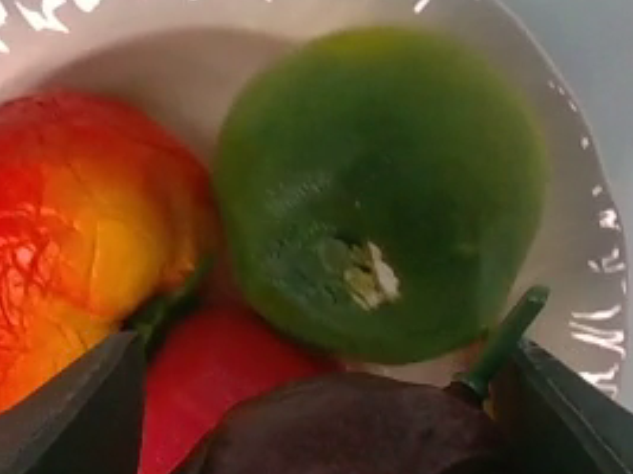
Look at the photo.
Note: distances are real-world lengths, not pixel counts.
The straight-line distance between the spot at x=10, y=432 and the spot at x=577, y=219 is 0.166 m.
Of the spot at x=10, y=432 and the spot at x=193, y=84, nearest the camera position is the spot at x=10, y=432.
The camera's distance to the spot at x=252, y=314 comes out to 0.209 m.
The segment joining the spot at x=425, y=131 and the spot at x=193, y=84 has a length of 0.077 m.
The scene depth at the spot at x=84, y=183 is 0.189 m.
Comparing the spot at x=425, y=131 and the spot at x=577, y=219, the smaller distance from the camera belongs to the spot at x=425, y=131.
